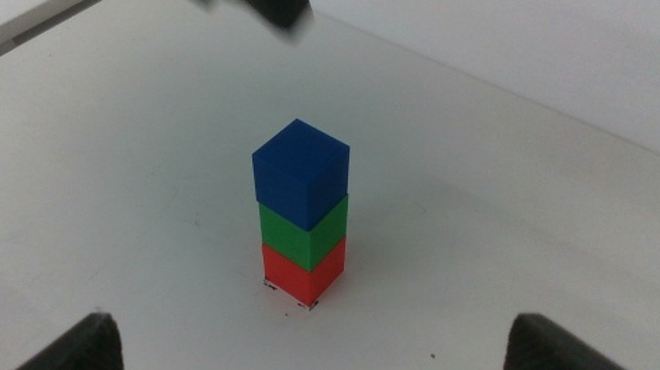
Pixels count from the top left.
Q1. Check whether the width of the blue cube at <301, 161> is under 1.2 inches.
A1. No.

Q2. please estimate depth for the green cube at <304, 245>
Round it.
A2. Approx. 18 inches.

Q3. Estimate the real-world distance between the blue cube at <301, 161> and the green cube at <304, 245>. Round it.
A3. Approx. 3 inches.

